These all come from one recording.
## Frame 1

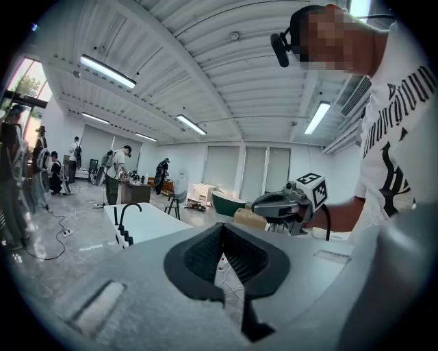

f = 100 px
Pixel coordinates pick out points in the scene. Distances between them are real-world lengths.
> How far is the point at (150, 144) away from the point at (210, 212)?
5.52 m
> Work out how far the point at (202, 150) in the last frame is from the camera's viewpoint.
4.74 m, roughly.
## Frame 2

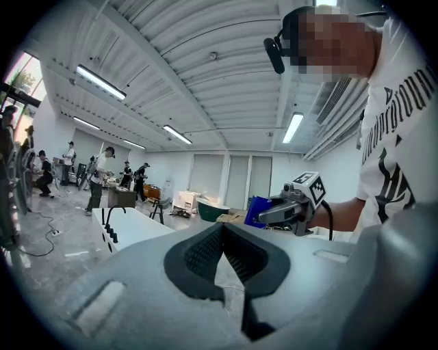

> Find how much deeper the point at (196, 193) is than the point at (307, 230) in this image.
Looks like 4.02 m.
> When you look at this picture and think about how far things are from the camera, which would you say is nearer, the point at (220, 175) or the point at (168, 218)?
The point at (168, 218) is closest.
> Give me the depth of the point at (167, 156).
The point at (167, 156) sits about 5.16 m away.
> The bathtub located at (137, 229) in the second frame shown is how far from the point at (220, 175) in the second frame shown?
About 3.58 m, straight-line.
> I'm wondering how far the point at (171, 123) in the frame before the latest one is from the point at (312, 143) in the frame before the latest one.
I'd say 4.84 m.
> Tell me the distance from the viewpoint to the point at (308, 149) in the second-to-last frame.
Maybe 2.95 m.
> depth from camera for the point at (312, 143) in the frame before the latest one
Close to 2.73 m.
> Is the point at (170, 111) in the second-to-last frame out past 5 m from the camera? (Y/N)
N.
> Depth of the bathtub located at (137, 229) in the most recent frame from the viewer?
It's roughly 1.01 m from the lens.
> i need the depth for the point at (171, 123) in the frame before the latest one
Estimated at 3.13 m.
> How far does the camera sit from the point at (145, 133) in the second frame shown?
About 3.72 m.
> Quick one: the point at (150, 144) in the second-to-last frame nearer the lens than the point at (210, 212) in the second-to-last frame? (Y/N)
N.
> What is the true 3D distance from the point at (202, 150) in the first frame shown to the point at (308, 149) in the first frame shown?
4.37 m or so.
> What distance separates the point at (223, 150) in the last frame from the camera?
4.44 m or so.
